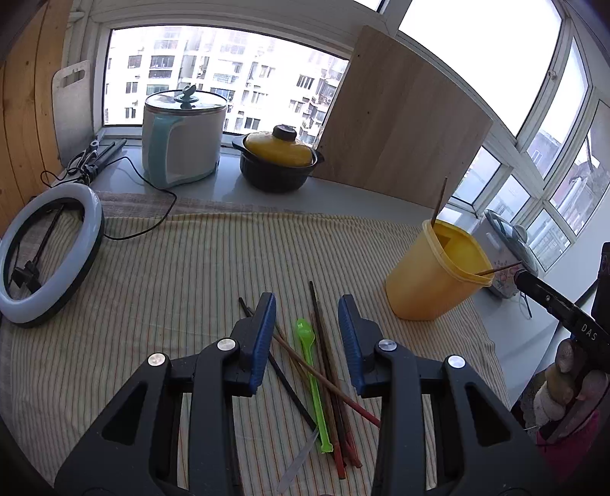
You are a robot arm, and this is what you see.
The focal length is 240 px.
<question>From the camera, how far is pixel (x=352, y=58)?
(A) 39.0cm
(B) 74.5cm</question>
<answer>(A)</answer>
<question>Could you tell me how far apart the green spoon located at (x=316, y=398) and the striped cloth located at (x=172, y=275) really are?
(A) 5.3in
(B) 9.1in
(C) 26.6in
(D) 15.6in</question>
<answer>(B)</answer>
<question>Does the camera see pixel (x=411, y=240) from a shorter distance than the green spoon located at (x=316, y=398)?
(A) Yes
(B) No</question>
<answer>(B)</answer>
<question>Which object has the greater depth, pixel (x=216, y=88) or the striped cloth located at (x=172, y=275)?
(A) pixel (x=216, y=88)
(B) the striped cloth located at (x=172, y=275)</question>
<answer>(A)</answer>
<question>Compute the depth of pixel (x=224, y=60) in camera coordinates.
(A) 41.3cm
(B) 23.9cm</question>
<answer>(A)</answer>
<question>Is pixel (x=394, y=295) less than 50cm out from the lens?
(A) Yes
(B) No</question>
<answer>(A)</answer>
